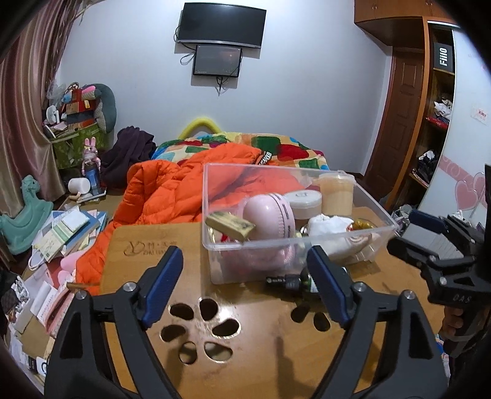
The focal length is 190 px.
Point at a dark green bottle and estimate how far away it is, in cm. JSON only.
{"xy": [295, 281], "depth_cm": 18.1}
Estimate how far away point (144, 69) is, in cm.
120.4
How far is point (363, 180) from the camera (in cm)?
229.6
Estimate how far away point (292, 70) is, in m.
1.478
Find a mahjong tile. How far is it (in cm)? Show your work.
Position in the image: (230, 226)
Opposite edges: (208, 214), (249, 235)
Size in pixels = √((249 - 208)² + (235 - 214)²) = 46 px
True size ≈ 4.0 cm
Depth = focal length × true size / size in pixels = 190 × 4.0 / 46 = 16.5 cm
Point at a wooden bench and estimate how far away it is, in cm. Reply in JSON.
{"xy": [264, 338], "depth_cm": 14.9}
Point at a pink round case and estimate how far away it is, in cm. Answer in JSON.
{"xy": [270, 218], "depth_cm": 16.7}
